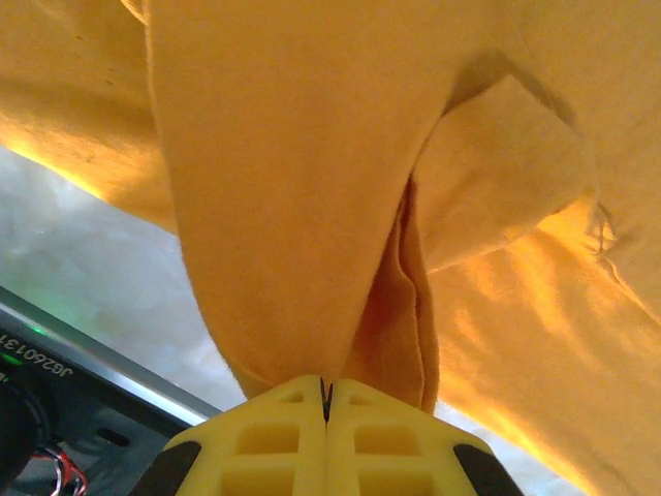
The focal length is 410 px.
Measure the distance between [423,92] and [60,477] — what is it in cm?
23.8

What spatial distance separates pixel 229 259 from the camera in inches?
4.67

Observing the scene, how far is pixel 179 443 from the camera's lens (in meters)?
0.064

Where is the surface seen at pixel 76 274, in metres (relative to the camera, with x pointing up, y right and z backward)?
(-0.009, -0.099, -0.162)

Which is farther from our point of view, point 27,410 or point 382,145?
point 27,410

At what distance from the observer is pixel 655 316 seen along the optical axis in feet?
0.636

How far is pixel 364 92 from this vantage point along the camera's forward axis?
124 mm

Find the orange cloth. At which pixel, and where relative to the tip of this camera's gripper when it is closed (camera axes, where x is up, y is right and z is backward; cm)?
[289,206], offset (4.8, -1.1, -3.0)

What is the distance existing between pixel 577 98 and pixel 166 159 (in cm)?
14.3

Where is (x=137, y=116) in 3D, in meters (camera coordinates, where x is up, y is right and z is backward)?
(0.044, -0.061, -0.132)

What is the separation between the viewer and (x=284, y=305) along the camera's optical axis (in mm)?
119

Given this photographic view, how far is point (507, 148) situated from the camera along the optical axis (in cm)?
13.7

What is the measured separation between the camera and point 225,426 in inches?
2.71

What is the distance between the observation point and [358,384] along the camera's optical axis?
85 millimetres

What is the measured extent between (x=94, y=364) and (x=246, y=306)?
0.106 metres

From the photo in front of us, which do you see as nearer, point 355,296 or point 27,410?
point 355,296

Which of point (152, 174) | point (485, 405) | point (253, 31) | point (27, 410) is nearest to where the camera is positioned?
point (253, 31)

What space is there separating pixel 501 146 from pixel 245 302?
9.9 cm
